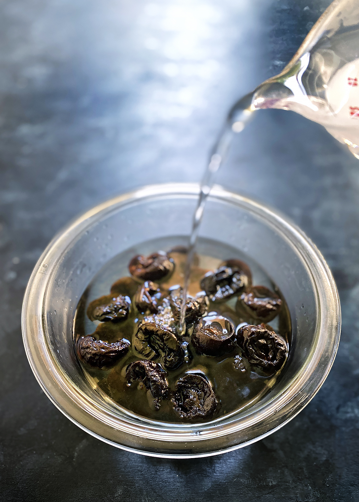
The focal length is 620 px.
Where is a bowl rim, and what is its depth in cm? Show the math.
Position in the image: (197, 431)
Edge pixels: (24, 344), (338, 329)
Apparent size = √((338 - 24)² + (344 - 329)²) = 314 px
Physical size ≈ 16.7 cm
Distance from the camera = focal length · physical size / apparent size = 620 · 16.7 / 314 = 33.0 cm
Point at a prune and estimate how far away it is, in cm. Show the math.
Position in the image: (100, 351)
Edge pixels: (77, 350), (126, 352)
Apparent size = √((126 - 77)² + (352 - 350)²) = 49 px
Physical size ≈ 2.7 cm
Distance from the camera = focal length · physical size / apparent size = 620 · 2.7 / 49 = 34.2 cm
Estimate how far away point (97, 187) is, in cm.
48.2
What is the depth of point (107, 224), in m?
0.396
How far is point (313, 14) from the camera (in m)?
0.321
